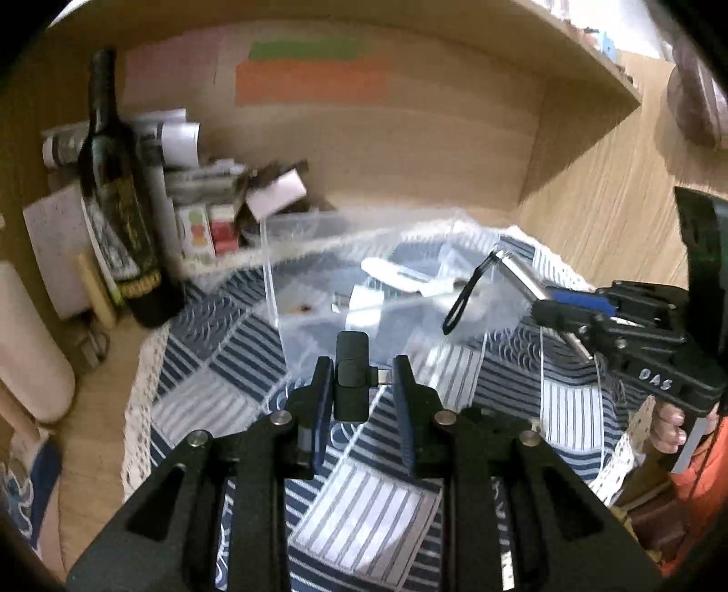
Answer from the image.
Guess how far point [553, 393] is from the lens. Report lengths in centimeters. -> 22
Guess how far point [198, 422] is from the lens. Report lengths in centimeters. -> 17
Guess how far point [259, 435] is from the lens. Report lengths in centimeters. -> 7
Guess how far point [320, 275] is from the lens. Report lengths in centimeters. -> 33
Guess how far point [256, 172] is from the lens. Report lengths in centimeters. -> 34
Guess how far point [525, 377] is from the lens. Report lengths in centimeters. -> 23
